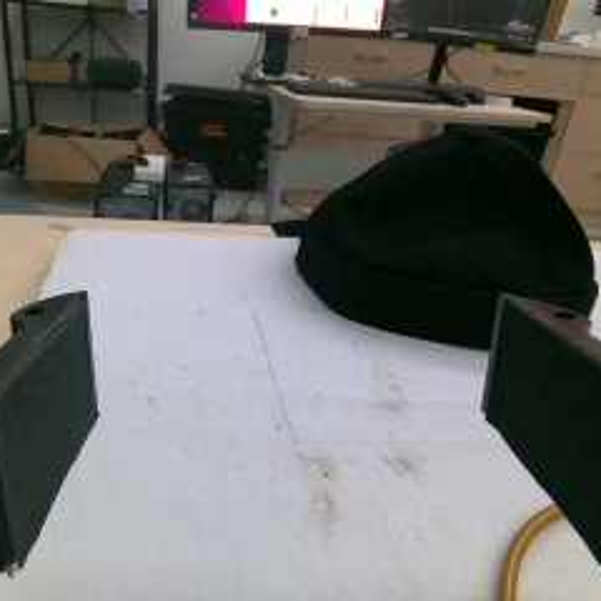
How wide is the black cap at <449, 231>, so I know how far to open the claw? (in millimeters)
About 160 mm, judging by the image.

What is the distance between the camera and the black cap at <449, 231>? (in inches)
I'd estimate 13.2 in.

